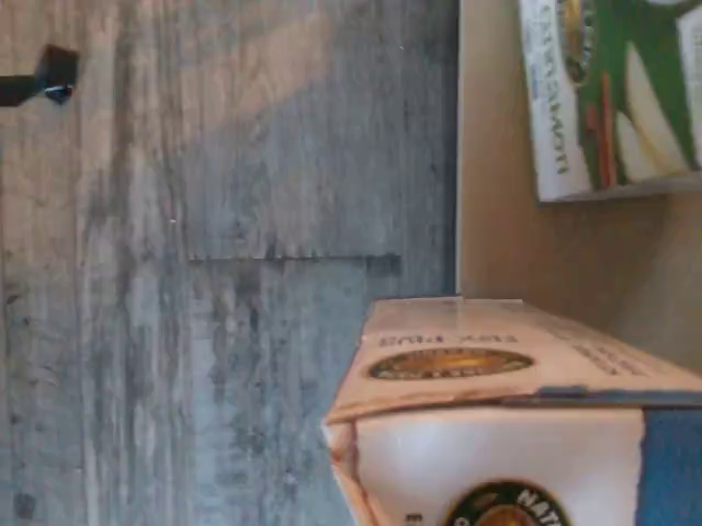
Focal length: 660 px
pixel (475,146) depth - 32.3 cm.
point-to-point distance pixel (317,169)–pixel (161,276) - 11.7 cm.
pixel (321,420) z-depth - 41.1 cm.
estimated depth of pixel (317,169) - 40.4 cm.
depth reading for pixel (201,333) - 41.1 cm.
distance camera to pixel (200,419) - 41.3 cm.
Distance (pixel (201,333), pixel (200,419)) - 5.3 cm.
